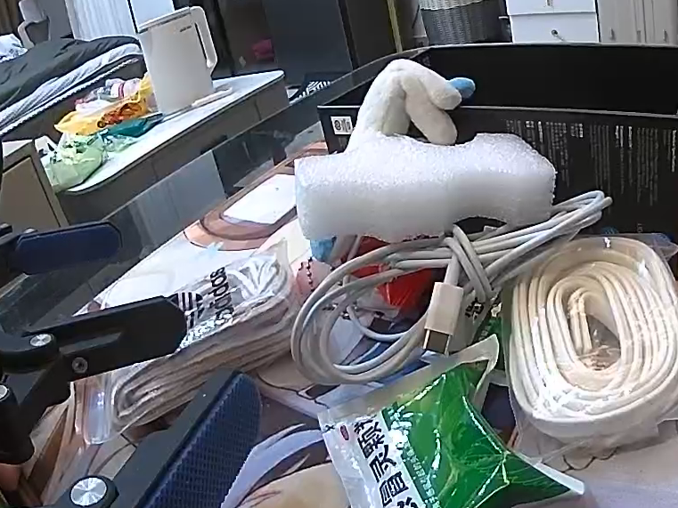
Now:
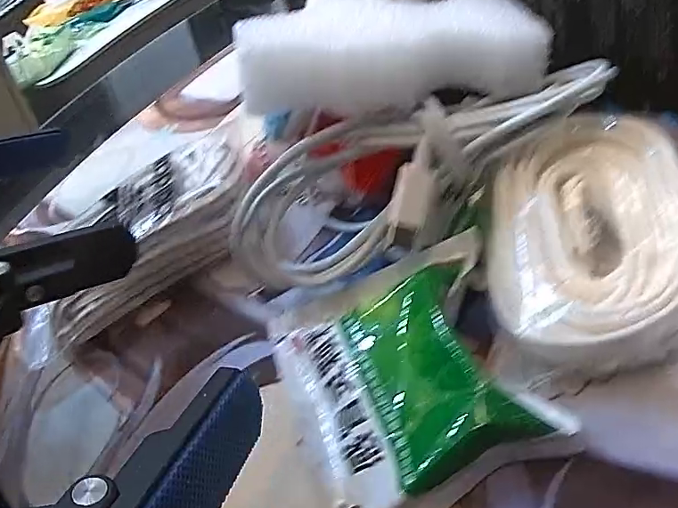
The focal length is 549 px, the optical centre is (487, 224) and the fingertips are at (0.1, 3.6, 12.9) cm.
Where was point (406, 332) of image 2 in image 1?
[439, 418]
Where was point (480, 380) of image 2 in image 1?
[502, 451]
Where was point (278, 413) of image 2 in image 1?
[328, 486]
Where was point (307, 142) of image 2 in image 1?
[351, 264]
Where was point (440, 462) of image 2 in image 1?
out of view
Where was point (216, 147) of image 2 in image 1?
[268, 264]
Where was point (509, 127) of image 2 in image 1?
[523, 249]
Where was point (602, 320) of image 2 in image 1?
[604, 402]
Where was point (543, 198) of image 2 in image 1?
[553, 307]
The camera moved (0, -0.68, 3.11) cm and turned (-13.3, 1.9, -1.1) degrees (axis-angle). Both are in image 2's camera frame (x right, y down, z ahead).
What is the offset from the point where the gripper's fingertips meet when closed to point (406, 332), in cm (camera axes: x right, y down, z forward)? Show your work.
In image 1: (439, 418)
Lens distortion: too large to triangulate
Depth ≈ 13.5 cm
Right of the camera = (x - centre x) × depth / focal length = (406 - 487) × 13.5 / 549 = -2.0 cm
Down from the camera = (y - centre y) × depth / focal length = (332 - 224) × 13.5 / 549 = 2.7 cm
Offset = (right, down, depth) - fingertips = (-2.0, 2.7, 13.5) - (0.1, 3.6, 12.9) = (-2.1, -0.9, 0.6) cm
If I closed now, would that point be between the fingertips? maybe
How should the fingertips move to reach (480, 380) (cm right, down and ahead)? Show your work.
In image 1: (502, 451)
Lens distortion: too large to triangulate
Depth ≈ 11.9 cm
Right of the camera = (x - centre x) × depth / focal length = (480 - 487) × 11.9 / 549 = -0.2 cm
Down from the camera = (y - centre y) × depth / focal length = (380 - 224) × 11.9 / 549 = 3.4 cm
Offset = (right, down, depth) - fingertips = (-0.2, 3.4, 11.9) - (0.1, 3.6, 12.9) = (-0.3, -0.2, -1.0) cm
If I closed now, would that point be between the fingertips? yes
